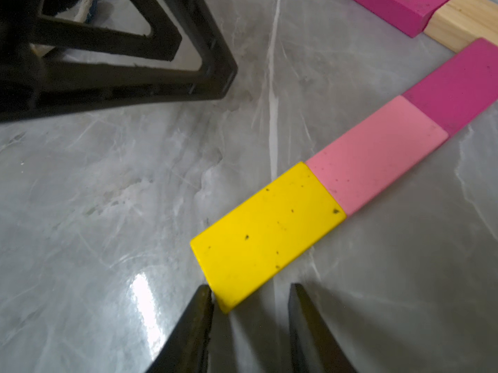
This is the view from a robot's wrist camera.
Query: which direction should the robot hand go, and how much, to face the wood block at (254, 241) straight on
Result: right 0.0 inches, up 0.7 inches
Query: What's the left-right separation from the fingertips to the dark pink block at (483, 72)?
Result: right 4.5 inches
Query: vertical gripper-frame offset to the dark pink block at (483, 72)?
Result: up 2.9 inches
